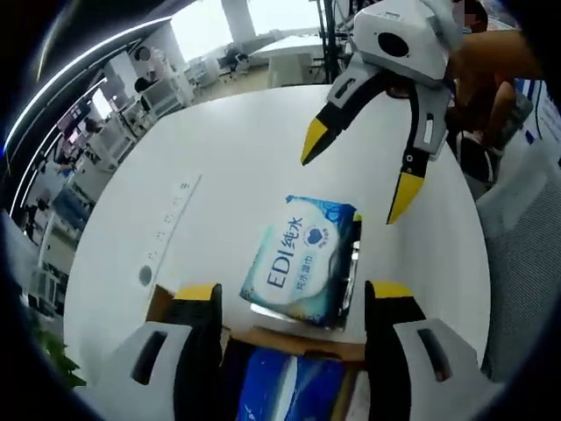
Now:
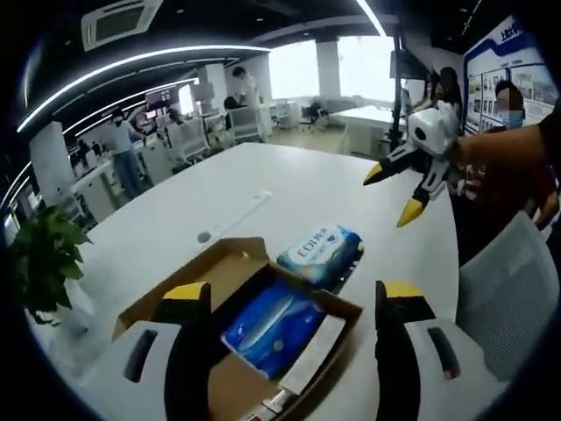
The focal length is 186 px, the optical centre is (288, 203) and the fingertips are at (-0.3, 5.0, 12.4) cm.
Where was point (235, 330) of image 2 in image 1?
[246, 416]
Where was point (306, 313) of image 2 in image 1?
[326, 377]
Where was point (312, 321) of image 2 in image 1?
[337, 383]
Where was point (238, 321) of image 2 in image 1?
[243, 407]
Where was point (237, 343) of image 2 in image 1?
out of view
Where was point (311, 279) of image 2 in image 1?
[309, 319]
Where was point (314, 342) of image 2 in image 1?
[354, 407]
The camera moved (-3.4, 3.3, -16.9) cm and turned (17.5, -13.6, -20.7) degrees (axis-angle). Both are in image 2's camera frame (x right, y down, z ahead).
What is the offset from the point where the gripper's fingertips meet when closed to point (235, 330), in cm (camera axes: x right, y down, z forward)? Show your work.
Match in image 1: (246, 416)
Lens distortion: too large to triangulate
Depth ≈ 20.4 cm
Right of the camera ≈ -7.3 cm
Down from the camera ≈ 17.4 cm
Offset = (right, down, depth) - fingertips = (-7.3, 17.4, 20.4) - (-0.3, 5.0, 12.4) = (-7.0, 12.4, 8.0) cm
Would closing now pinch that exact spot? no
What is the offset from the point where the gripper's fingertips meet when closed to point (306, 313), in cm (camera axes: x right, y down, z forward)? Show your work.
Match in image 1: (326, 377)
Lens distortion: too large to triangulate
Depth ≈ 22.7 cm
Right of the camera ≈ 2.5 cm
Down from the camera ≈ 15.4 cm
Offset = (right, down, depth) - fingertips = (2.5, 15.4, 22.7) - (-0.3, 5.0, 12.4) = (2.8, 10.4, 10.3) cm
Would closing now pinch that exact spot? no
